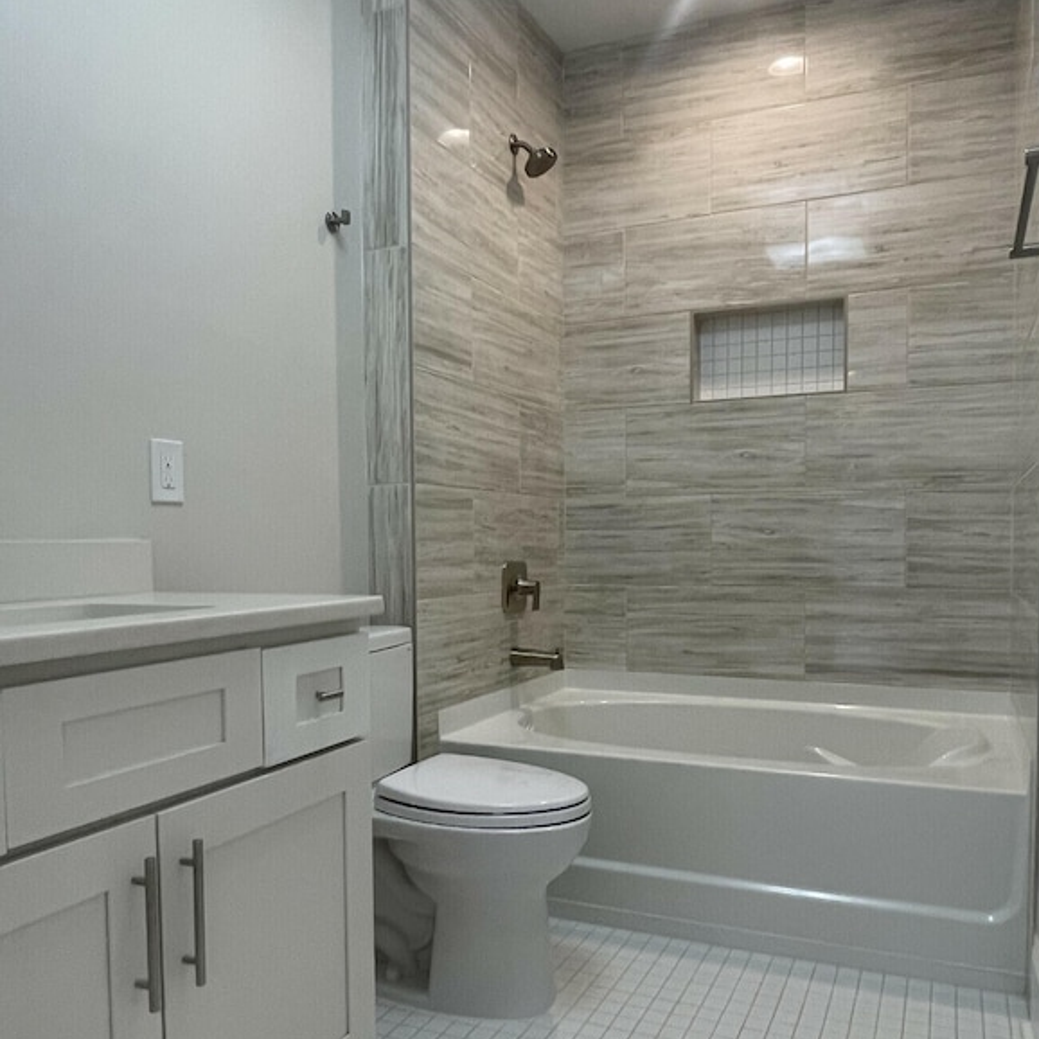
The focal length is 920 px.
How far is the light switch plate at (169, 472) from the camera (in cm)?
167.7
